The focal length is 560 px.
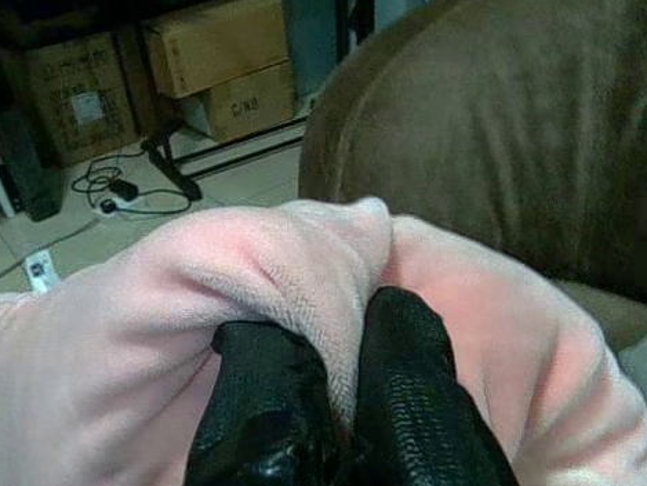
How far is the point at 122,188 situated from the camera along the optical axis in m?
1.553

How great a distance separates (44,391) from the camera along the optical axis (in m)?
0.112

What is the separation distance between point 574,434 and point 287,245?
84mm

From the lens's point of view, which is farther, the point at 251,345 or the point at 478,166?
the point at 478,166

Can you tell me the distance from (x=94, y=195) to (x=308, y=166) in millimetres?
1249

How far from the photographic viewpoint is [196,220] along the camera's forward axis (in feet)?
0.296

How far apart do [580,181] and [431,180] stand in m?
0.154

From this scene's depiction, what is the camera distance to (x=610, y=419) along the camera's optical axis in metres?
0.128

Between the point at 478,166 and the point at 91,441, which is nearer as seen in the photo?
the point at 91,441

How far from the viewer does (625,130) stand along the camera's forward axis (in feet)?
1.899

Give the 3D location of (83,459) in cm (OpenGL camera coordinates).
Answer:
(-4.6, -4.1, -10.3)

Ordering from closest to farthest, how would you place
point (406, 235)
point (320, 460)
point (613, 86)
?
point (320, 460) < point (406, 235) < point (613, 86)

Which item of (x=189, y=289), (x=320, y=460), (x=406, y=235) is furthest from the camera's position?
(x=406, y=235)

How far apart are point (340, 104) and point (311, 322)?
0.550 metres

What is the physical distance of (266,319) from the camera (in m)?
0.080

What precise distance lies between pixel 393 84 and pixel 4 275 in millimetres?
1200

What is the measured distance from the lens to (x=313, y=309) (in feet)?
0.250

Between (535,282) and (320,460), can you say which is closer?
(320,460)

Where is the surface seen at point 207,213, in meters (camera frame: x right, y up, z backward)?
(-0.019, 0.005, -0.091)

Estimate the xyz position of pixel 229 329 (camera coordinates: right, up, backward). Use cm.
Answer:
(-1.4, -1.3, -8.4)

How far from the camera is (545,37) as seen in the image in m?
0.587

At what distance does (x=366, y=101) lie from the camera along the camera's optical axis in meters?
0.588
